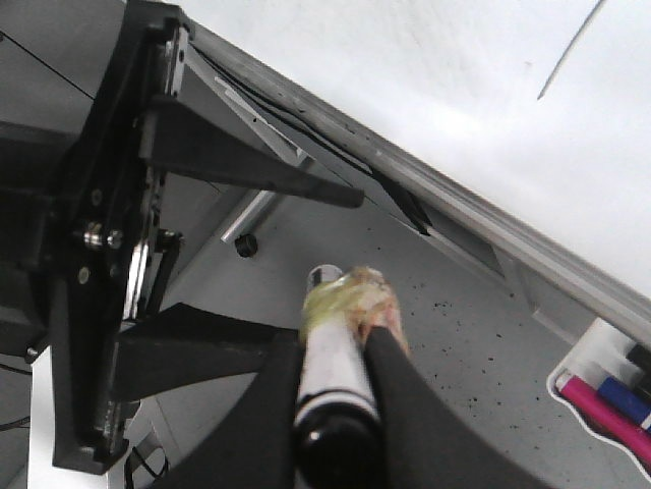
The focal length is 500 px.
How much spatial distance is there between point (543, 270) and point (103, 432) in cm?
19.3

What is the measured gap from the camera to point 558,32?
190 mm

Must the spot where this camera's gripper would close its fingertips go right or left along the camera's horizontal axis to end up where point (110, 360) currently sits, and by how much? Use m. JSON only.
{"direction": "left", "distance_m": 0.073}

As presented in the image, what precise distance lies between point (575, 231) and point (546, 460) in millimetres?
894

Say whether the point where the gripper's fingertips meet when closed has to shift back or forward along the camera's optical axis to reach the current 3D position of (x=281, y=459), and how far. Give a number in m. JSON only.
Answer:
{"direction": "back", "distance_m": 0.050}

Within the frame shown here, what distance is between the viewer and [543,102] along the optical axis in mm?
205

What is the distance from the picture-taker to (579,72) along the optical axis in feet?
0.62

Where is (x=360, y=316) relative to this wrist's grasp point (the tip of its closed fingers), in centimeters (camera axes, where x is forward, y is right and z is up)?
(-0.9, 0.6, 1.4)

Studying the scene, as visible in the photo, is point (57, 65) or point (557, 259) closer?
point (557, 259)

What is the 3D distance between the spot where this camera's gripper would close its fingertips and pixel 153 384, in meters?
0.08

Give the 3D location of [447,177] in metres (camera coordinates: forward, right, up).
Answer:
(0.260, 0.061, 0.029)

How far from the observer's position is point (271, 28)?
0.33 m

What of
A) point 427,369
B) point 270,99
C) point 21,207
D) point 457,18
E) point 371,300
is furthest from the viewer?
point 427,369

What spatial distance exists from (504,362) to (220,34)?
0.89m

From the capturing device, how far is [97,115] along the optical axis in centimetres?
15.4

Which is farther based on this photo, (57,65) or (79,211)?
(57,65)

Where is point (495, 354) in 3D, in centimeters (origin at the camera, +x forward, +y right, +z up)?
(104.6, 34.8, -25.1)

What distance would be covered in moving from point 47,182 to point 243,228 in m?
1.30

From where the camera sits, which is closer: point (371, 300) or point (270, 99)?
point (371, 300)

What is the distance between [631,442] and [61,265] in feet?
1.11

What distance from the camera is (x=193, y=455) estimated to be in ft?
0.22

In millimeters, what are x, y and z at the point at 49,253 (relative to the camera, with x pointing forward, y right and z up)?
(146, -81, -6)

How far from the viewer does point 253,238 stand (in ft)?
4.67

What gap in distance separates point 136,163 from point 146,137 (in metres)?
0.01

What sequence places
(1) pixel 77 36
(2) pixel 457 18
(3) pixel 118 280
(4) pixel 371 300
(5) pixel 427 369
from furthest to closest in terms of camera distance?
(5) pixel 427 369 > (1) pixel 77 36 > (2) pixel 457 18 > (3) pixel 118 280 > (4) pixel 371 300

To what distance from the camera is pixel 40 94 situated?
980 millimetres

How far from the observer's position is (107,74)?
0.519ft
